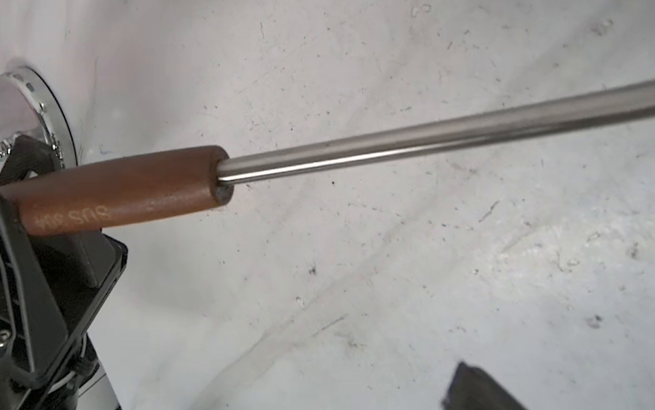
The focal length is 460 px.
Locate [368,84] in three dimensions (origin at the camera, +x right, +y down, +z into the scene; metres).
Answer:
(0.019, -0.057, 0.230)

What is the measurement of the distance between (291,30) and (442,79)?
8.2 cm

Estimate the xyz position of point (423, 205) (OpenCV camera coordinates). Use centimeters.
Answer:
(4.5, -0.2, 24.3)

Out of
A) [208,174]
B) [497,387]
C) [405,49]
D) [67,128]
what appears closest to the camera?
[497,387]

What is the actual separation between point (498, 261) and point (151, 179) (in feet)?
0.538

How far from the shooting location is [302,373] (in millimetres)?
353

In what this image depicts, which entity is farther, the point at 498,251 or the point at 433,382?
the point at 433,382

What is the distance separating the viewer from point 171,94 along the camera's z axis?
31.4 cm

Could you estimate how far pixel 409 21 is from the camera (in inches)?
8.15

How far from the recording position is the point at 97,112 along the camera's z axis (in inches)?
14.96

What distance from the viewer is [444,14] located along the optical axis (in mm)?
199

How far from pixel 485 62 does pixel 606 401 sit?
0.470ft

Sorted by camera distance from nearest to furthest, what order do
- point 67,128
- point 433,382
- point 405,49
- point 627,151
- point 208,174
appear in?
point 208,174 → point 627,151 → point 405,49 → point 433,382 → point 67,128

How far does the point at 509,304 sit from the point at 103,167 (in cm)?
19.0

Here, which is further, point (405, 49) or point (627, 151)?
point (405, 49)

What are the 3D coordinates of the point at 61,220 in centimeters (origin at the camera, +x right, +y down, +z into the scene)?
(-9.4, 0.6, 15.2)

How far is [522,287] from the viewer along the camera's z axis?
0.234 m

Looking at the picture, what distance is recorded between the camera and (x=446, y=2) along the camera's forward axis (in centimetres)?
19.6

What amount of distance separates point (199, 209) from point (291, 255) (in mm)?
174

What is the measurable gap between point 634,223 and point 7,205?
23.1 cm

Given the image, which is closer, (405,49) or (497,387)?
(497,387)

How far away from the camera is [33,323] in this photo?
17.3 cm

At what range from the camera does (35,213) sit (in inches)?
6.02
